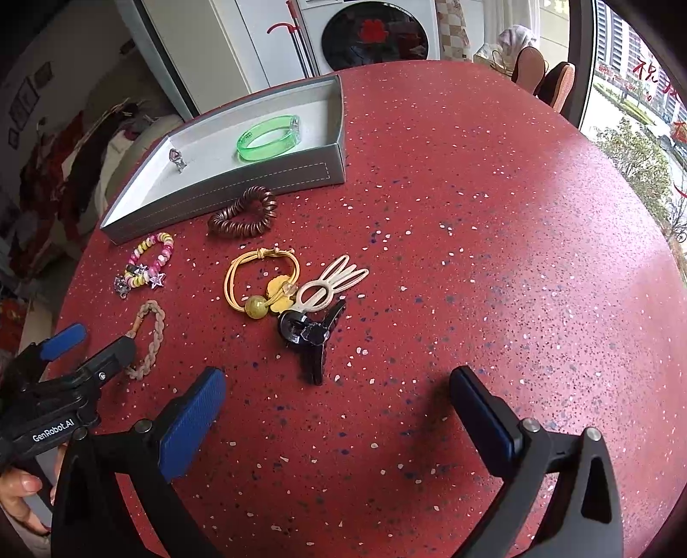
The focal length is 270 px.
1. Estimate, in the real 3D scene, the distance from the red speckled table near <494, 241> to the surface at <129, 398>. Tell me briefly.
Approximately 28.0 cm.
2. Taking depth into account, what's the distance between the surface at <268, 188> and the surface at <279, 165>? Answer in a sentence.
The distance is about 2.4 cm.
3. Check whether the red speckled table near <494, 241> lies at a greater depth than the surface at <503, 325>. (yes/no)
yes
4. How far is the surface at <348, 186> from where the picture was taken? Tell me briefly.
About 19.5 cm from the camera.
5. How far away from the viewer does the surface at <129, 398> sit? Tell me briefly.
Close to 13.5 cm.
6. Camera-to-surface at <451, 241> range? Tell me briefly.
15.3 cm, roughly.
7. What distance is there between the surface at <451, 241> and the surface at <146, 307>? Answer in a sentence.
That's roughly 22.5 cm.
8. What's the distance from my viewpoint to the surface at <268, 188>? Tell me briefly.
19.4 cm or so.
